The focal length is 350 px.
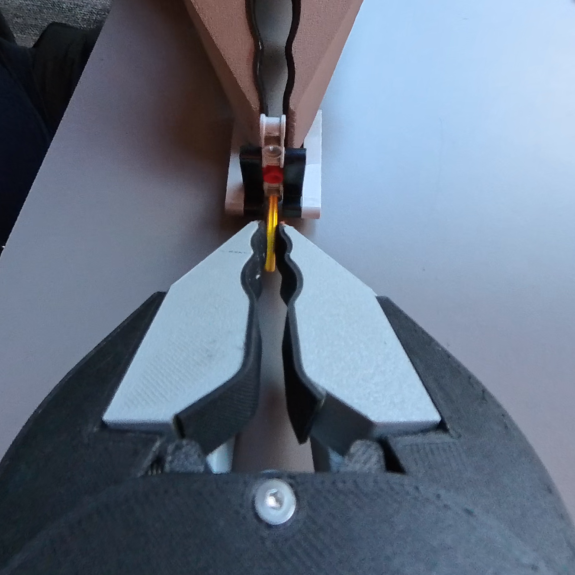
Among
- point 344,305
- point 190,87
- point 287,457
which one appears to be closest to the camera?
point 344,305

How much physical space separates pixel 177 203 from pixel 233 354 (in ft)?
0.33

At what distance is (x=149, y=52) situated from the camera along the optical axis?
6.59 inches

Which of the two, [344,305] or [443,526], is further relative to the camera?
[344,305]

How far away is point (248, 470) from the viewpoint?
0.458 feet

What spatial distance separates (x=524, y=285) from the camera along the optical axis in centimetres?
15.1

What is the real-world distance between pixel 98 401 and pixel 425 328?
123mm

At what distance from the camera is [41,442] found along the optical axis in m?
0.06

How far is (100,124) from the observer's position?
161mm

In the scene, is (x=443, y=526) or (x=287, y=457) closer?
(x=443, y=526)

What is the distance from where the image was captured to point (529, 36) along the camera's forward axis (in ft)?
0.56

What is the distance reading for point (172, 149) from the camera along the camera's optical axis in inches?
6.27

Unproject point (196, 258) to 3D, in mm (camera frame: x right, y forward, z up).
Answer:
(-41, 151, 14)

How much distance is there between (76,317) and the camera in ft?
0.48

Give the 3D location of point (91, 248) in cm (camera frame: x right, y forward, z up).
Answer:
(-8.8, 15.1, 1.8)

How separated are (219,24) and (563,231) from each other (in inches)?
6.45

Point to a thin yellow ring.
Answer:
[271, 246]

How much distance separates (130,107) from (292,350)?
0.15 m
